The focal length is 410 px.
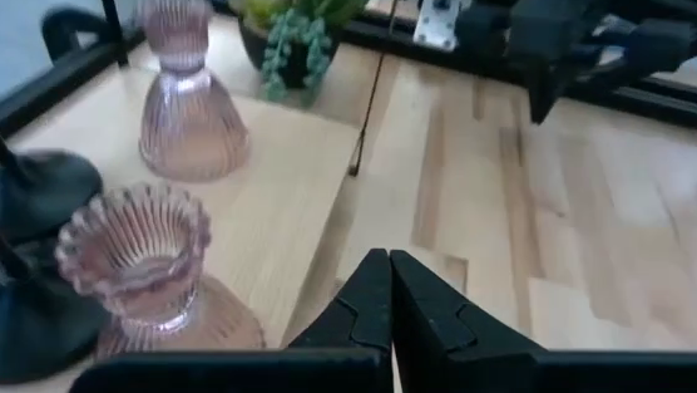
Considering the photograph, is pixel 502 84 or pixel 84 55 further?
pixel 502 84

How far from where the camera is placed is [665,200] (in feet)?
1.320

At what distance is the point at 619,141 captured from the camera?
47.1 centimetres

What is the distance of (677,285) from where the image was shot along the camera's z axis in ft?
1.062

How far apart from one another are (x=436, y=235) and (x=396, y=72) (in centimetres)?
25.9

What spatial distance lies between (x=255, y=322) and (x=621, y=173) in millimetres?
411

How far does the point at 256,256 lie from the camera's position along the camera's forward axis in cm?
23.0

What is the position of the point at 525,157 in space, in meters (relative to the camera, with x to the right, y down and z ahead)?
(0.183, -0.040, 0.418)

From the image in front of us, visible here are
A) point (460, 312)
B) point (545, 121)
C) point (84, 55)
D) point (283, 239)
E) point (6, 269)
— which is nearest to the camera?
point (460, 312)

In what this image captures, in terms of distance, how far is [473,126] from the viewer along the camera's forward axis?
444 millimetres

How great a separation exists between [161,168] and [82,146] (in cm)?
5.8

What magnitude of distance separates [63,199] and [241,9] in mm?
248

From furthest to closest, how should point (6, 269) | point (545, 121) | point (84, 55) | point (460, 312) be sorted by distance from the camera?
point (545, 121)
point (84, 55)
point (6, 269)
point (460, 312)

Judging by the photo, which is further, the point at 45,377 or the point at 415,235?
the point at 415,235

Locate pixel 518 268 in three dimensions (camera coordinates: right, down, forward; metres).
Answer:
(0.132, 0.056, 0.313)

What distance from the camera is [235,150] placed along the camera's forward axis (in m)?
0.268

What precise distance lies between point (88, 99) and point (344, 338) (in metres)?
0.322

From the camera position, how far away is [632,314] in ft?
0.978

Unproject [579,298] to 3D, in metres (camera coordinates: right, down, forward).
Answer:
(0.174, 0.077, 0.302)

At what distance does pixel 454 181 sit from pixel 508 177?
2.32 inches

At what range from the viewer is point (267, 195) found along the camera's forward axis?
0.861 feet

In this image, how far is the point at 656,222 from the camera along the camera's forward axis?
0.375m

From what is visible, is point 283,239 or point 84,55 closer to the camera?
point 283,239
